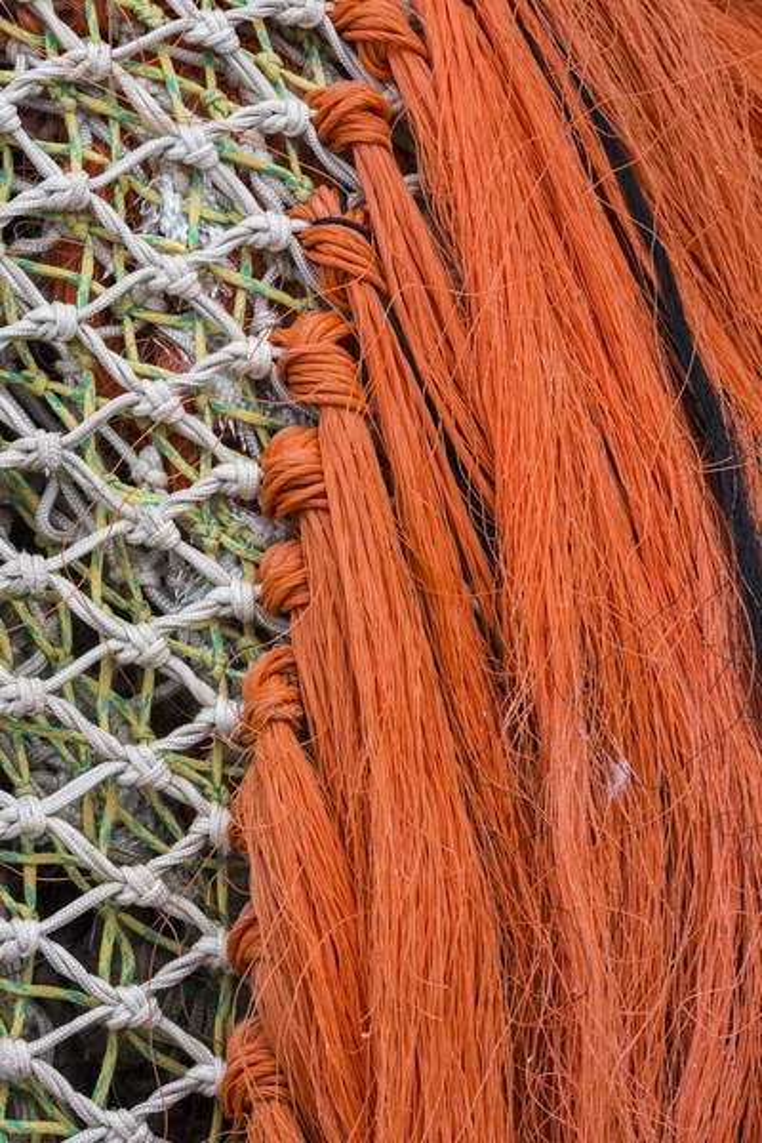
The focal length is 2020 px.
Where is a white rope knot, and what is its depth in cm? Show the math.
Location: (273, 117)
Edge pixels: (227, 119), (311, 115)
Span in the image = √((311 − 227)² + (119 − 115)²) = 84 px
Real span ≈ 5.5 cm
Distance = focal length × real span / span in the image = 2020 × 5.5 / 84 = 132.3 cm
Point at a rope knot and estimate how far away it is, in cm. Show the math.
Location: (340, 246)
Edge pixels: (315, 193), (357, 284)
Span in the image = √((357 − 315)² + (284 − 193)²) = 100 px
Real span ≈ 6.5 cm
Distance = focal length × real span / span in the image = 2020 × 6.5 / 100 = 131.3 cm
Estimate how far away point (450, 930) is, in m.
1.214
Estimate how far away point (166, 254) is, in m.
1.300
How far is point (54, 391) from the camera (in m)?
1.292
